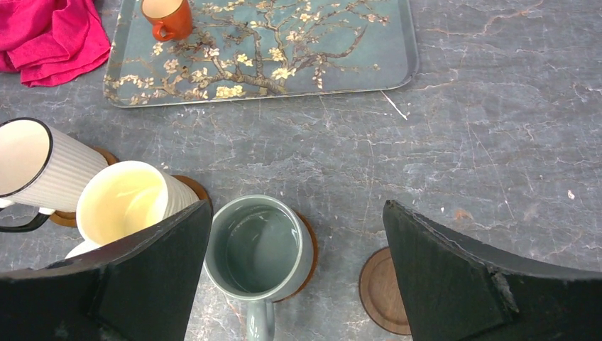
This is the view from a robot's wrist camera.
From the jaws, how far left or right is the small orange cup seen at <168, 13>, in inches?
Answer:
Left 7.0 inches.
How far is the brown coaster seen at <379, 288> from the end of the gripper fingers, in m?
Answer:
0.227 meters.
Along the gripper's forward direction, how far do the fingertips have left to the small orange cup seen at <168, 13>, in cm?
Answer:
34.6 centimeters.
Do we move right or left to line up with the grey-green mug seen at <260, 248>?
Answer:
Left.
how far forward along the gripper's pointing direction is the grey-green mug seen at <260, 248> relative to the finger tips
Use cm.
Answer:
7.3 centimeters.
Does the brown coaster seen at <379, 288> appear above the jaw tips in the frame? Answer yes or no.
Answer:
No.
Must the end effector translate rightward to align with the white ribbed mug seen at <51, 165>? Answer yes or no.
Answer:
No.
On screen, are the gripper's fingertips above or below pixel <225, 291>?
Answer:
Above.
